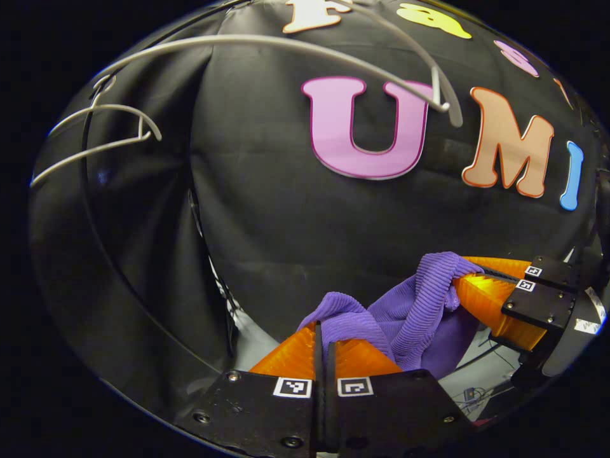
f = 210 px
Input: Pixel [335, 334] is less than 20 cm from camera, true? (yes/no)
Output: Yes
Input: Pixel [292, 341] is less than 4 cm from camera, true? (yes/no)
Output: No
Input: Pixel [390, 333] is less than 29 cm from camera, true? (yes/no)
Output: Yes
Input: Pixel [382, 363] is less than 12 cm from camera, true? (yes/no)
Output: Yes
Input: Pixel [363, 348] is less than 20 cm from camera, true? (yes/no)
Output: Yes
